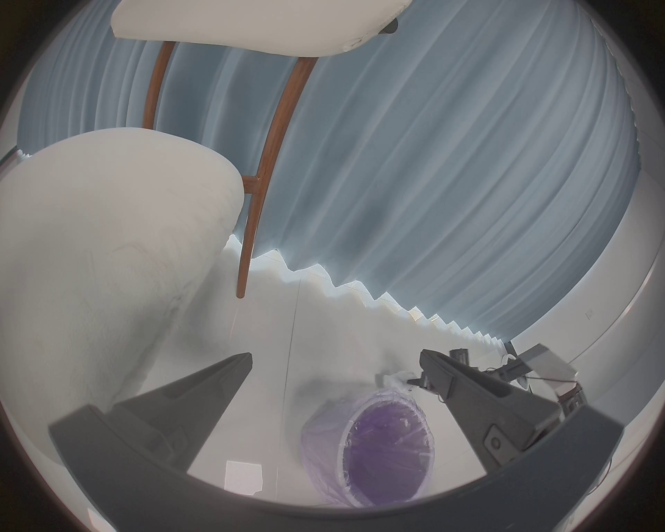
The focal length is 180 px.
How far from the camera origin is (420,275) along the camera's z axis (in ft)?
2.667

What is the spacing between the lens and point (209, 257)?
0.411 feet

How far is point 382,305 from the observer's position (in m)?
0.896

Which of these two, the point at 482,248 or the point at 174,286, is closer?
the point at 174,286

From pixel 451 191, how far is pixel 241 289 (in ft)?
2.548

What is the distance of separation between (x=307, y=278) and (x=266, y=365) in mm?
394

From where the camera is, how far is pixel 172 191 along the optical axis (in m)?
0.116

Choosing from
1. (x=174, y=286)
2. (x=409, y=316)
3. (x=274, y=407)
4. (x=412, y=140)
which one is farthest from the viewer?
(x=409, y=316)

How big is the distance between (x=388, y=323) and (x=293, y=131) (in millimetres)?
836

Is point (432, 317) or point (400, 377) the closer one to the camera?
point (400, 377)

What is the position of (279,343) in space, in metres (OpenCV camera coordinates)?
(-0.163, 0.236, 0.516)

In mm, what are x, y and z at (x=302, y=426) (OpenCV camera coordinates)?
(-78, 424, 376)

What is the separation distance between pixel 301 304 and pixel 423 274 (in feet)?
1.895

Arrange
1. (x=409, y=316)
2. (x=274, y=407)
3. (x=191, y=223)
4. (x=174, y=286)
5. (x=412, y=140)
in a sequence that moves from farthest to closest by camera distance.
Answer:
1. (x=409, y=316)
2. (x=412, y=140)
3. (x=274, y=407)
4. (x=191, y=223)
5. (x=174, y=286)

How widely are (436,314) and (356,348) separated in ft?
2.379

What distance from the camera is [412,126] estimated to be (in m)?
0.414

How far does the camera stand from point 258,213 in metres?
0.356

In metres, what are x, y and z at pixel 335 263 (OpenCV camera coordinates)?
(0.014, -0.013, 0.747)

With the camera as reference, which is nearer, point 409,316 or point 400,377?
point 400,377

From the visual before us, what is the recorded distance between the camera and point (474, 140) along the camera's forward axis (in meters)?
0.403

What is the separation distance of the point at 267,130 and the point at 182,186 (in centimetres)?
44.2

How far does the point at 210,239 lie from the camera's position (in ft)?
0.415

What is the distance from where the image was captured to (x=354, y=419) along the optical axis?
0.790 feet
